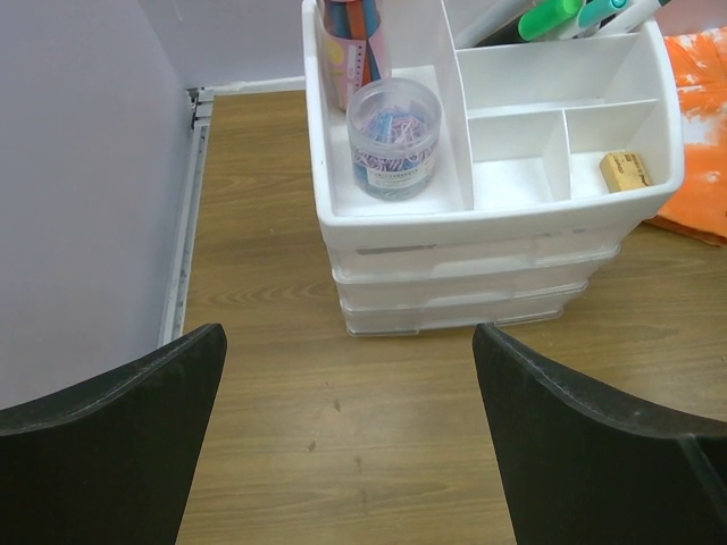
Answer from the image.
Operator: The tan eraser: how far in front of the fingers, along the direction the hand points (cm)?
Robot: 16.4 cm
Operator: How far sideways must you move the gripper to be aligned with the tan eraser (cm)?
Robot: 18.0 cm right
